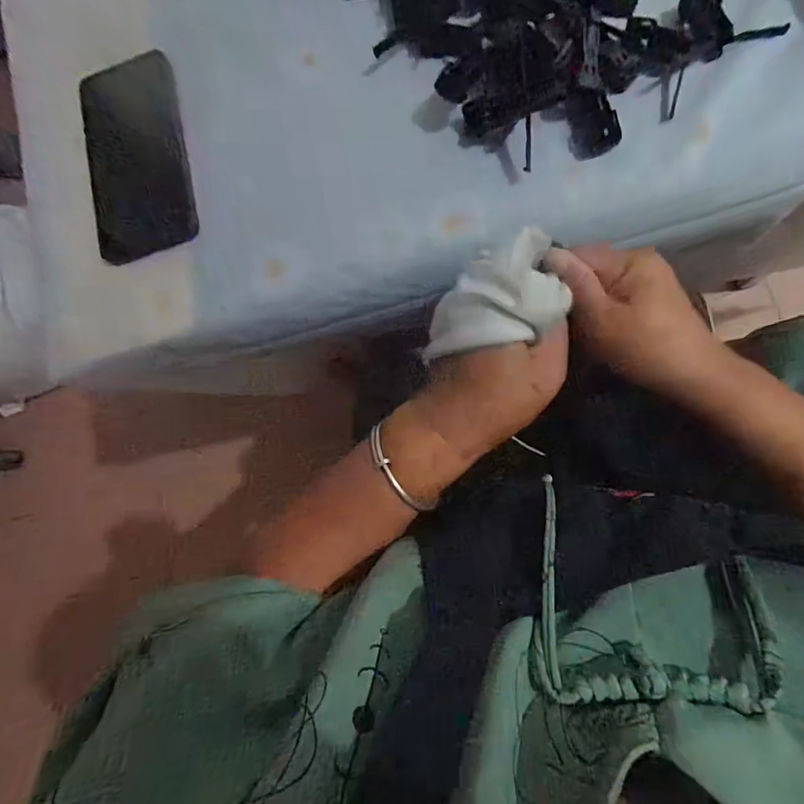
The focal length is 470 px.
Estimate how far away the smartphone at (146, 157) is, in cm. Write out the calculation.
Edges: (122, 62), (151, 255)
True span parallel to the image plane ≈ 15.2 cm
Span in the image = √((151 − 122)² + (255 − 62)²) = 195 px
Distance from the camera = focal length × true span ÷ span in the image = 470 × 15.2 ÷ 195 = 36.6 cm
